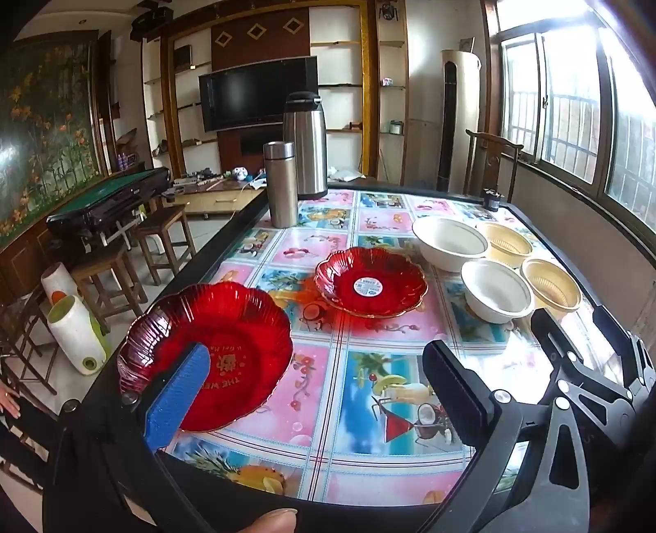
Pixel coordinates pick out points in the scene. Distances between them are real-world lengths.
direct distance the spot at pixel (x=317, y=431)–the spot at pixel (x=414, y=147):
2.5 m.
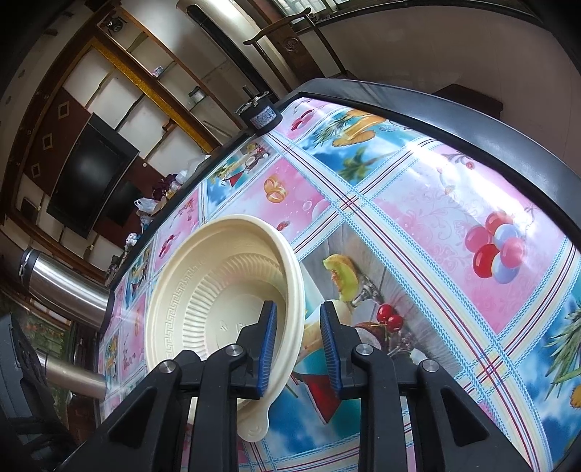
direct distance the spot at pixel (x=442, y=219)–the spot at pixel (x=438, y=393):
0.1 m.
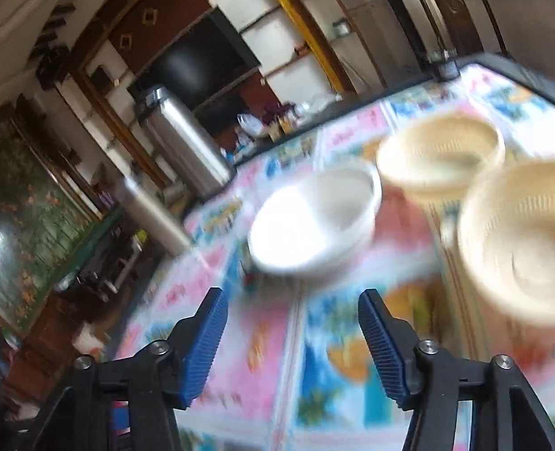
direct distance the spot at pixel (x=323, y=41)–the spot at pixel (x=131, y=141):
2.2 m.
